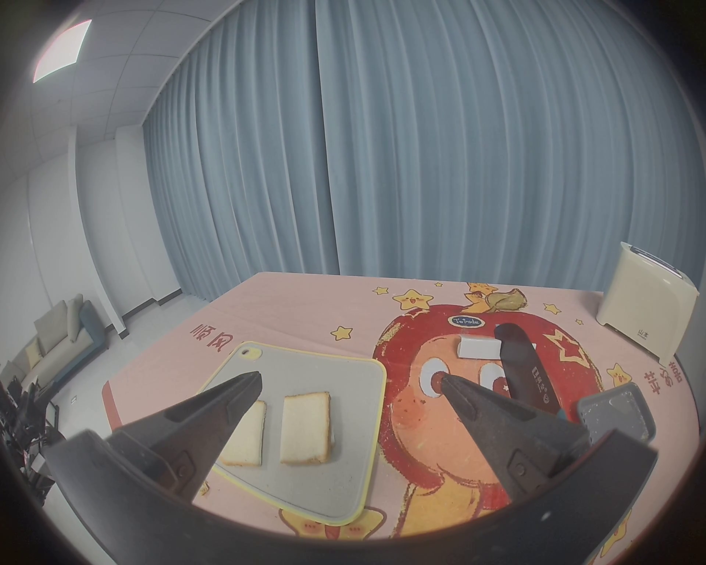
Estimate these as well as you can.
The surface at (416, 325) nearer to the lens than the surface at (370, 407)?
(1) Yes
(2) No
2

Depth to the surface at (303, 233), please.
(1) 1096 millimeters
(2) 2063 millimeters
1

Checking: how far is the surface at (455, 310) from my camera right now?
(1) 134 millimeters
(2) 213 millimeters
(3) 338 millimeters
(4) 85 millimeters
3

Which of the surface at (290, 373) and the surface at (302, 285) is at the greater distance from the camera?
(1) the surface at (302, 285)
(2) the surface at (290, 373)
1

How far back from the lens is the surface at (281, 432)?
(1) 168 millimeters
(2) 44 millimeters
(3) 22 millimeters
(4) 86 millimeters
1

